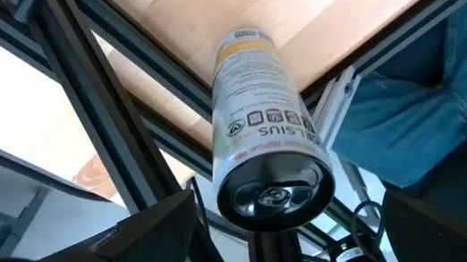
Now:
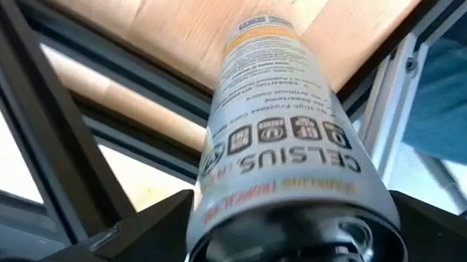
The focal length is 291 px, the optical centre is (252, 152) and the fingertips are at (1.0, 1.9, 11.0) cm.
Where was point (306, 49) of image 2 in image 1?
[284, 65]
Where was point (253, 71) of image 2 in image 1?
[255, 76]
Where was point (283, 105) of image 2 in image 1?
[278, 102]
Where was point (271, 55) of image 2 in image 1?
[265, 66]
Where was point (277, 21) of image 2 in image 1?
[264, 37]
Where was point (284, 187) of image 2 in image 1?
[284, 145]
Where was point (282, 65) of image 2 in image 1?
[273, 75]
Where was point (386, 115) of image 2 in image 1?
[326, 122]
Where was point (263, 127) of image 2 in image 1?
[269, 113]
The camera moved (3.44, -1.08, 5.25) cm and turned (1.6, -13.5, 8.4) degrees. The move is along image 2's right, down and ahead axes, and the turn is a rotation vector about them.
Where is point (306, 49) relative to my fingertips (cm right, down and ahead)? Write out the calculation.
Match in image 1: (284, 65)
Lens distortion: small
Corrected for the turn = (284, 65) rotated by (-1.6, 13.5, -8.4) degrees = (342, 61)
Parallax in x = 342 - 306 = 36 px
Pixels from centre = 342 - 252 = 90 px
Depth = (focal length · move right - pixels from centre · move ahead) / parallax = (291 · 3.44 - 90 · 5.25) / 36 = (1001.04 - 472.5) / 36 = 528.54 / 36 = 14.7 cm
Right of the camera = (x - centre x) · depth / focal length = (306 - 252) · 14.7 / 291 = 2.7 cm
Down from the camera = (y - centre y) · depth / focal length = (49 - 152) · 14.7 / 291 = -5.2 cm
Offset = (right, down, depth) - fingertips = (2.7, -5.2, 14.7) - (1.0, 1.9, 11.0) = (1.7, -7.1, 3.7) cm
Between the fingers? no
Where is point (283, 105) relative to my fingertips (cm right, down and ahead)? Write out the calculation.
Match in image 1: (278, 102)
Lens distortion: small
Corrected for the turn = (278, 102) rotated by (-1.6, 13.5, -8.4) degrees = (342, 100)
Parallax in x = 342 - 283 = 59 px
Pixels from centre = 342 - 252 = 90 px
Depth = (focal length · move right - pixels from centre · move ahead) / parallax = (291 · 3.44 - 90 · 5.25) / 59 = (1001.04 - 472.5) / 59 = 528.54 / 59 = 9.0 cm
Right of the camera = (x - centre x) · depth / focal length = (283 - 252) · 9.0 / 291 = 1.0 cm
Down from the camera = (y - centre y) · depth / focal length = (105 - 152) · 9.0 / 291 = -1.5 cm
Offset = (right, down, depth) - fingertips = (1.0, -1.5, 9.0) - (1.0, 1.9, 11.0) = (0.0, -3.4, -2.0) cm
Between the fingers? no
